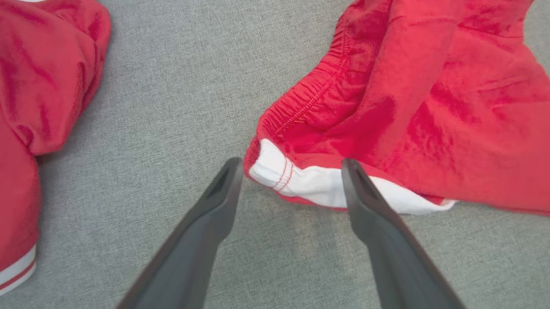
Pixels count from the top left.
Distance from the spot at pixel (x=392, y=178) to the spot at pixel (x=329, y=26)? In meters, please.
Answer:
0.125 m
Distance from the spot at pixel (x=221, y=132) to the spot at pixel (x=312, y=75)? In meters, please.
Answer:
0.072 m
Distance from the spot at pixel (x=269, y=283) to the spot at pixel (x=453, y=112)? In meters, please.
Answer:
0.161 m
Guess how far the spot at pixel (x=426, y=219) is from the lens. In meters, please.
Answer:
0.160 m
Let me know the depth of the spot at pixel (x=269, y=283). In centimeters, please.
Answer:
15.7 cm
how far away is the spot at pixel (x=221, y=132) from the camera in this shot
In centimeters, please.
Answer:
17.3 cm
